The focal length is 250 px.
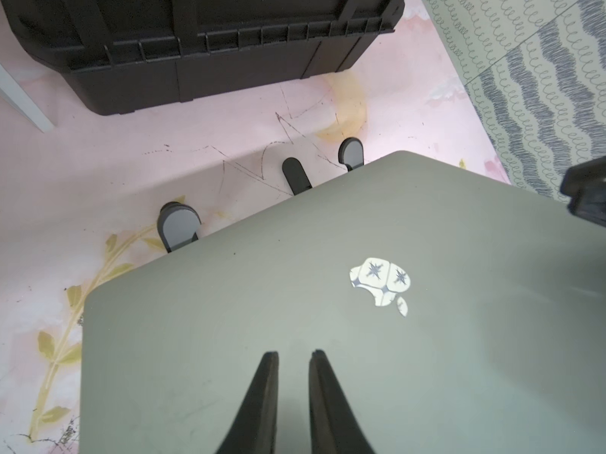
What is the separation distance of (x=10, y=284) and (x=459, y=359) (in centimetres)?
36.8

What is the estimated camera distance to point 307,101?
15.63 inches

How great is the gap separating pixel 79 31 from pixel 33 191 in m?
0.17

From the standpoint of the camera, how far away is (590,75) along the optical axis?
457 mm

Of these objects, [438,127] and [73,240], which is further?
[438,127]

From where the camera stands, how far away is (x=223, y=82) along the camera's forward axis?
0.32 m

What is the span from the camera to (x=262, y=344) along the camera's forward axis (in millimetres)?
127

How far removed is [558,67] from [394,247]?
1.949 feet

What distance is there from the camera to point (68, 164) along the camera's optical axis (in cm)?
26.5

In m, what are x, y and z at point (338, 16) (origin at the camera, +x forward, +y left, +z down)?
(0.289, -0.040, -0.227)

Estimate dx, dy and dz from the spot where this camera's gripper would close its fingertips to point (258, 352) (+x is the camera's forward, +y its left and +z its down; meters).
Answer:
(0.028, 0.018, 0.009)

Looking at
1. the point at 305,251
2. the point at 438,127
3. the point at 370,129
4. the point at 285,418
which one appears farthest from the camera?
the point at 438,127

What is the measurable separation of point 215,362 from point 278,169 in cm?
27.3

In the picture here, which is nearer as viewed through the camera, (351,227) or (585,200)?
(585,200)

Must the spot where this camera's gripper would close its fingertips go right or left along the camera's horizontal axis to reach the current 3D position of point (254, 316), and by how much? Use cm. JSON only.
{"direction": "left", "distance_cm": 2.3}

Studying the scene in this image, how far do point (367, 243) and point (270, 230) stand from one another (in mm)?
70

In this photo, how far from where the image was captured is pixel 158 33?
0.692ft

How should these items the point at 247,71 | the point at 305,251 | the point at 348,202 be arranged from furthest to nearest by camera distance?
the point at 247,71
the point at 348,202
the point at 305,251

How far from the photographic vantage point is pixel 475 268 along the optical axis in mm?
156

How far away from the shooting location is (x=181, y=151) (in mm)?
312

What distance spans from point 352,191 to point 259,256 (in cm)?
10.0

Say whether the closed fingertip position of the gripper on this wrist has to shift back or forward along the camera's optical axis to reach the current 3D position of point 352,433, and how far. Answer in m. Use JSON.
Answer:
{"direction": "back", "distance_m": 0.035}

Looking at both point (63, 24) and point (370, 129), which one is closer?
point (63, 24)

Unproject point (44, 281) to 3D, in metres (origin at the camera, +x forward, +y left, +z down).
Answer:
(0.243, 0.255, 0.051)

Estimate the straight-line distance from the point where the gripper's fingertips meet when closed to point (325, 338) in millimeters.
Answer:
35

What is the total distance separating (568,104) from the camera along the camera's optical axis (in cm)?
49.3

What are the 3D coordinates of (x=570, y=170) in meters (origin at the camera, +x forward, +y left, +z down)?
(0.138, -0.141, -0.028)
